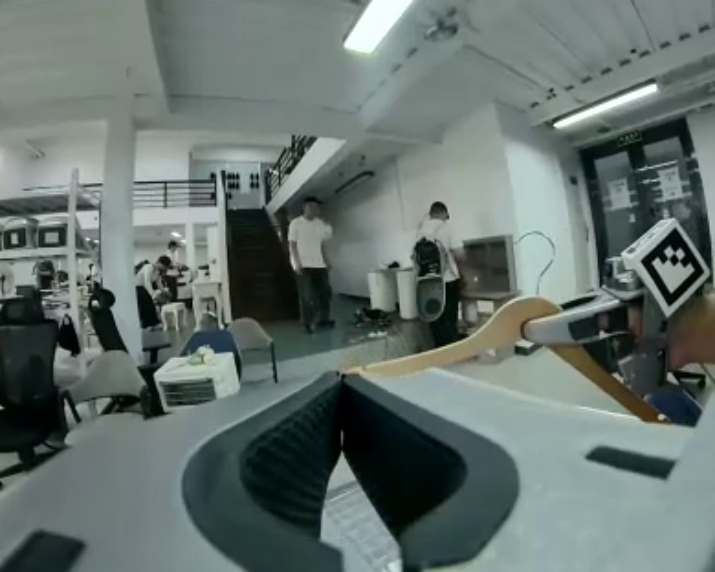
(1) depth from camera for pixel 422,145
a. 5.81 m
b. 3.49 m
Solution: b
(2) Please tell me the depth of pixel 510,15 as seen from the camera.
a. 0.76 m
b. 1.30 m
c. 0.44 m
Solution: b
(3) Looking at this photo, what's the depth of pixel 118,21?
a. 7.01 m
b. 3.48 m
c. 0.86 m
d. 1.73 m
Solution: c
